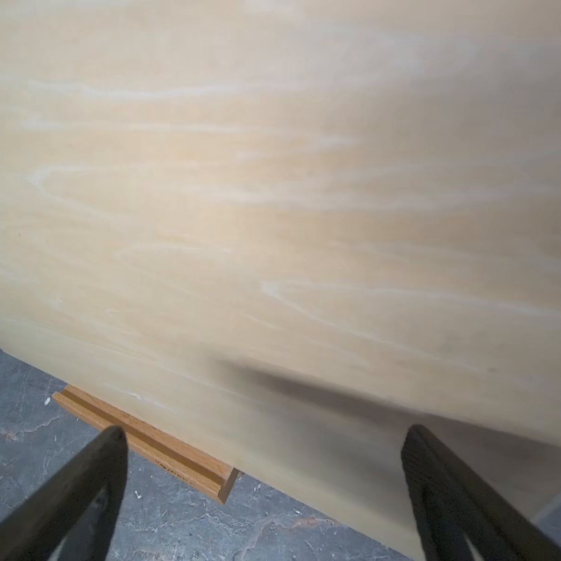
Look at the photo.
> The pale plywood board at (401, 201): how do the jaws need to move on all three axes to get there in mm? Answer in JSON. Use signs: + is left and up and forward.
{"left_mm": -26, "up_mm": 72, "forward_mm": -1}
